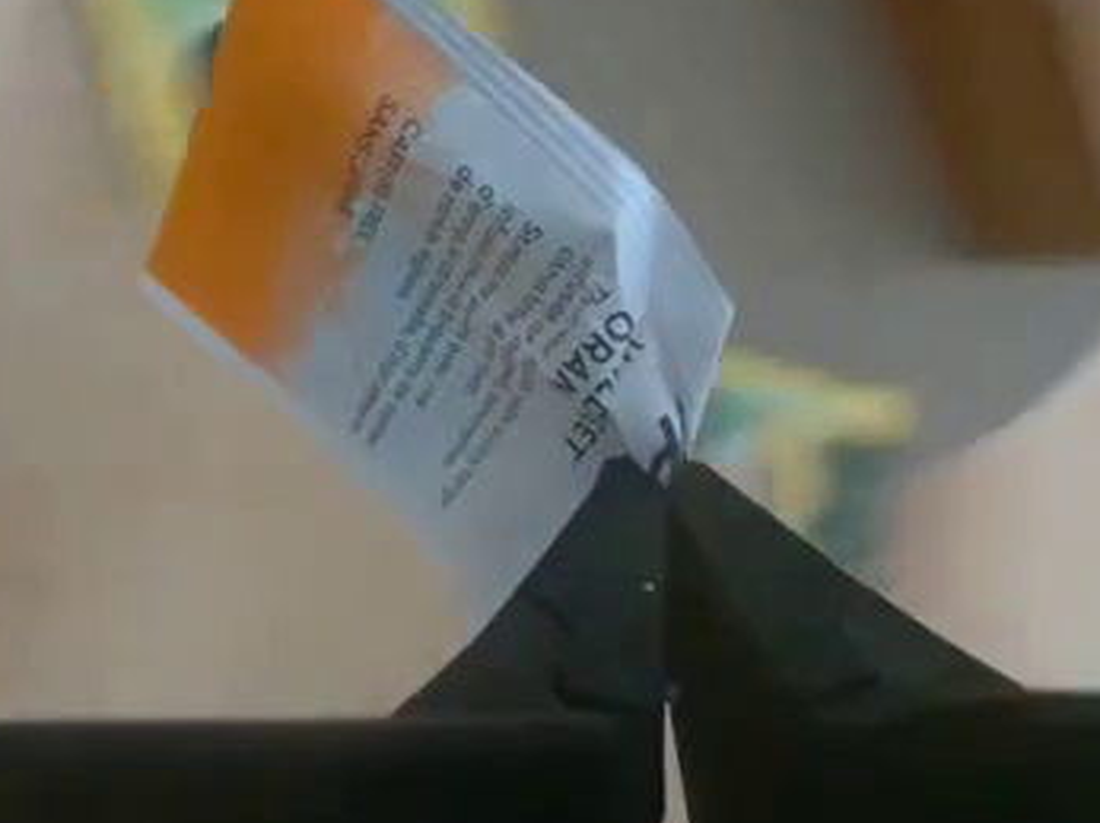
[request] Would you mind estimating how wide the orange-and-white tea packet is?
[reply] 5.7 cm
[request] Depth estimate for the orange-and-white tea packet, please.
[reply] 10.2 cm
